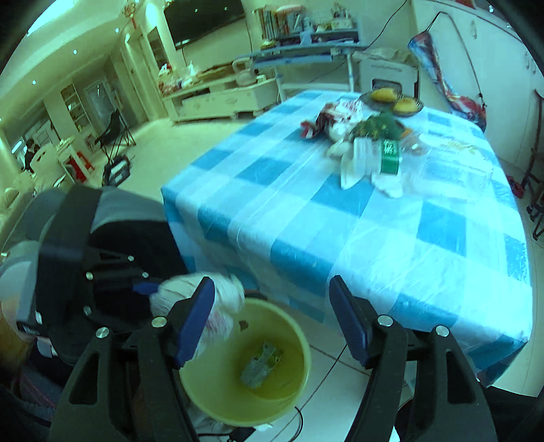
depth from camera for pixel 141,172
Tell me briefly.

Pixel 141,172 appears at a camera distance of 1560 millimeters.

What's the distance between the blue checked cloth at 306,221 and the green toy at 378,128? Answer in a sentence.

Taking depth into account, the blue checked cloth at 306,221 and the green toy at 378,128 are 138 millimeters apart.

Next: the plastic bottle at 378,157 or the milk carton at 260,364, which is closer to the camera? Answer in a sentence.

Of the plastic bottle at 378,157 and the milk carton at 260,364, nearest the camera position is the plastic bottle.

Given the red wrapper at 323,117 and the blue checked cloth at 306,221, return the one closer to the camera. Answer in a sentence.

The nearer to the camera, of the red wrapper at 323,117 and the blue checked cloth at 306,221, is the blue checked cloth.

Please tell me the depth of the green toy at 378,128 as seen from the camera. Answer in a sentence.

The distance between the lens and the green toy at 378,128 is 194 millimeters.

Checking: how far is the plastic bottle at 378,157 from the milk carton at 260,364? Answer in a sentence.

The 3D distance between the plastic bottle at 378,157 and the milk carton at 260,364 comes to 481 millimeters.

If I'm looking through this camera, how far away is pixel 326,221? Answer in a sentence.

The estimated depth of pixel 326,221 from the camera is 181 millimeters.

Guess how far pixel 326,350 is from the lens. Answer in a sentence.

The estimated depth of pixel 326,350 from the camera is 452 millimeters.

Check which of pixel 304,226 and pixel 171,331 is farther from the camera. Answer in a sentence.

In this photo, of pixel 304,226 and pixel 171,331, the more distant one is pixel 304,226.

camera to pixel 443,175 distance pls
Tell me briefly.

The z-distance from the camera to pixel 443,175 is 189 millimeters.

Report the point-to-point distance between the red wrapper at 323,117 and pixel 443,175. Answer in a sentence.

The distance from the red wrapper at 323,117 to pixel 443,175 is 178 millimeters.

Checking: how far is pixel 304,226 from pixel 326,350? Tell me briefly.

The distance from pixel 304,226 to pixel 326,350 is 426 millimeters.

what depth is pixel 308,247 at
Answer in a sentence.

Seen from the camera, pixel 308,247 lies at a depth of 167 millimeters.

